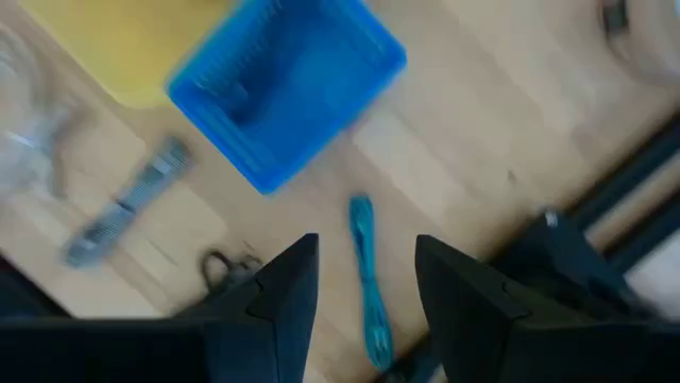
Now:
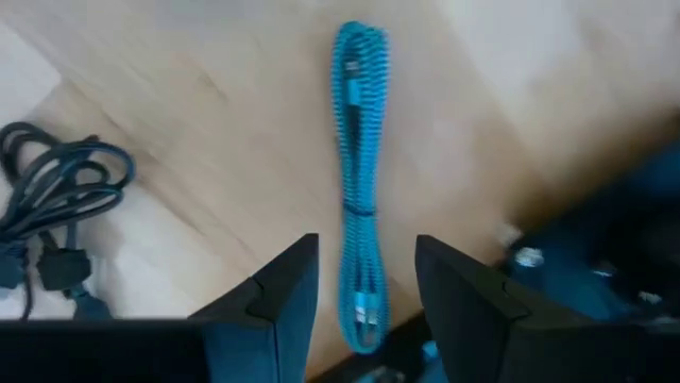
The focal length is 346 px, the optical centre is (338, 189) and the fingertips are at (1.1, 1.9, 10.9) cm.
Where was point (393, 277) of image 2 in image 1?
[393, 320]
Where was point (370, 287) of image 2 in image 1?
[380, 324]
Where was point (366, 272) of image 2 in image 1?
[376, 316]
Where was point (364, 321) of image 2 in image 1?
[380, 348]
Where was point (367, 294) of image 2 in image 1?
[379, 329]
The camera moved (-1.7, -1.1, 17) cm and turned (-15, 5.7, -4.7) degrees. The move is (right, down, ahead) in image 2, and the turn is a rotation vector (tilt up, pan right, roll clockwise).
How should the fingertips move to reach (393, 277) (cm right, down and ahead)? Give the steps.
In image 1: (393, 320)
Lens distortion: small
With the camera's turn undone = (393, 320) rotated by (15, -5.7, 4.7) degrees = (349, 225)
Parallax in y = 225 - 277 = -52 px
Pixels from centre = 225 - 189 = 36 px
Depth = (focal length * move down - pixels from centre * move ahead) / parallax = (346 * (-1.1) - 36 * 17) / (-52) = (-380.6 - 612) / (-52) = -992.6 / (-52) = 19.1 cm
Right of the camera = (x - centre x) * depth / focal length = (393 - 338) * 19.1 / 346 = 3.0 cm
Down from the camera = (y - centre y) * depth / focal length = (277 - 189) * 19.1 / 346 = 4.9 cm
Offset = (right, down, depth) - fingertips = (3.0, 4.9, 19.1) - (1.1, 1.9, 10.9) = (1.9, 3.0, 8.2) cm
Would closing now pinch that exact spot? no
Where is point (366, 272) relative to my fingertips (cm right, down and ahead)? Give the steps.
In image 1: (376, 316)
Lens distortion: small
With the camera's turn undone = (376, 316) rotated by (15, -5.7, 4.7) degrees = (334, 221)
Parallax in y = 221 - 272 = -51 px
Pixels from centre = 221 - 189 = 32 px
Depth = (focal length * move down - pixels from centre * move ahead) / parallax = (346 * (-1.1) - 32 * 17) / (-51) = (-380.6 - 544) / (-51) = -924.6 / (-51) = 18.1 cm
Right of the camera = (x - centre x) * depth / focal length = (366 - 338) * 18.1 / 346 = 1.5 cm
Down from the camera = (y - centre y) * depth / focal length = (272 - 189) * 18.1 / 346 = 4.3 cm
Offset = (right, down, depth) - fingertips = (1.5, 4.3, 18.1) - (1.1, 1.9, 10.9) = (0.4, 2.4, 7.2) cm
Would closing now pinch that exact spot? no
